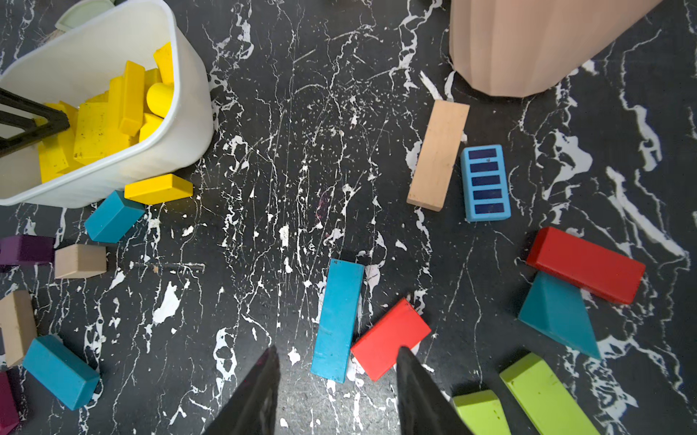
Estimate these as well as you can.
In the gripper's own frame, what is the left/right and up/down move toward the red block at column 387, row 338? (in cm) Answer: To center the red block at column 387, row 338 on the tool axis, the gripper moves 4 cm to the right and 8 cm down.
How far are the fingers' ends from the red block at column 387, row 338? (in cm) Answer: The gap is 11 cm.
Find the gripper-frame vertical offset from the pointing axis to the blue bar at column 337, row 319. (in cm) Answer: In gripper coordinates, the vertical correction needed to align with the blue bar at column 337, row 319 is 7 cm down.
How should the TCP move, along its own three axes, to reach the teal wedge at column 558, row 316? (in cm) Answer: Using the gripper's own axes, the move from the fingertips to the teal wedge at column 558, row 316 is 15 cm to the right, 4 cm down and 6 cm forward.
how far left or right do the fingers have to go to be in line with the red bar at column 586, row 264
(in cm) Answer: For the red bar at column 586, row 264: 18 cm to the right.
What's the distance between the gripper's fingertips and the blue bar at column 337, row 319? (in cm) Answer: About 11 cm.
